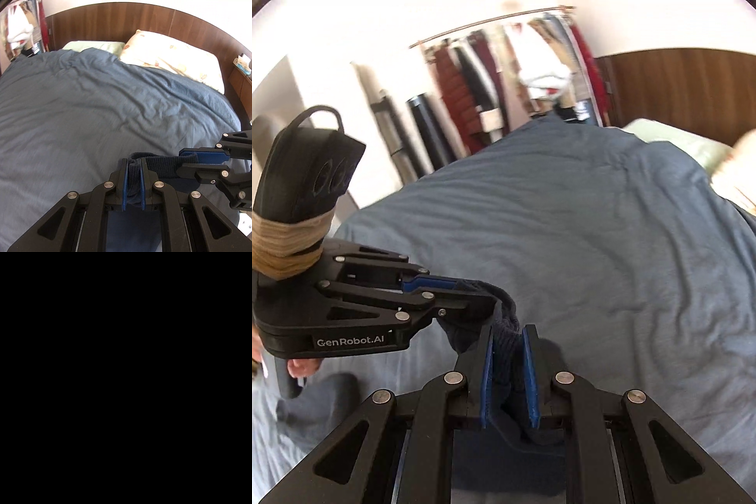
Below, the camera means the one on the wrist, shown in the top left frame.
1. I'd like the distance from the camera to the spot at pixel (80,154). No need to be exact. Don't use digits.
three hundred millimetres
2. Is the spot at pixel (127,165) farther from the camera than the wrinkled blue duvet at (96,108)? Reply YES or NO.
NO
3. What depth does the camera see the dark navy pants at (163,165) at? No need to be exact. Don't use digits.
one hundred eight millimetres
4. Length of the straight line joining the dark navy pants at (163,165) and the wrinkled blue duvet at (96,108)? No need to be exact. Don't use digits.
three hundred forty-one millimetres
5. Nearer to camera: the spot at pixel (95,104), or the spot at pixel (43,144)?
the spot at pixel (43,144)
